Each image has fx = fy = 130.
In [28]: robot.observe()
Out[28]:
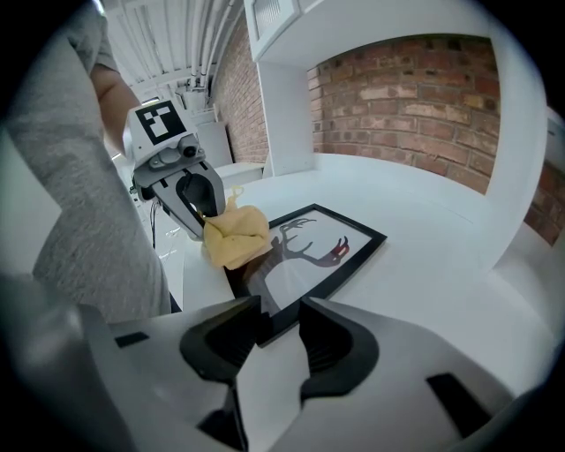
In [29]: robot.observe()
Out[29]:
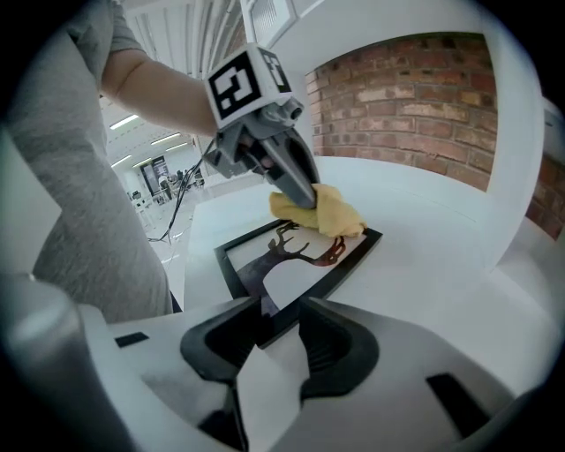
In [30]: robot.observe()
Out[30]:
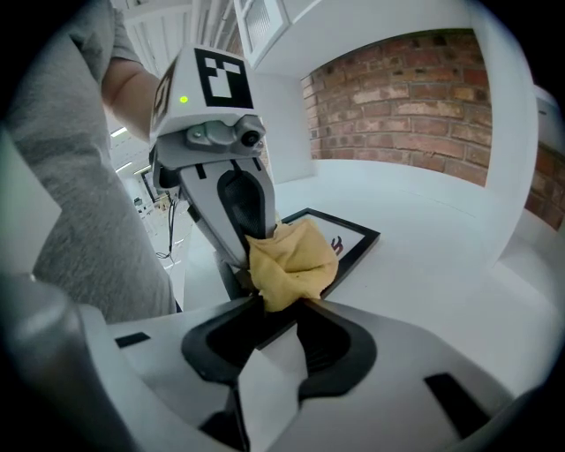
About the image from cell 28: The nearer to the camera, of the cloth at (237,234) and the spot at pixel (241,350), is the spot at pixel (241,350).
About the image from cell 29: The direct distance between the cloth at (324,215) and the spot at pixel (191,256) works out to 0.228 m.
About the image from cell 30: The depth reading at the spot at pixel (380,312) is 0.099 m.
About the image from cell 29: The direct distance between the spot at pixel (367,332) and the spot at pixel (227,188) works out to 1.158 m.
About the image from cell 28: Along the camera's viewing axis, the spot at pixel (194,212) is 0.157 m out.
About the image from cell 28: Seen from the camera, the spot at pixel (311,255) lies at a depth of 0.168 m.
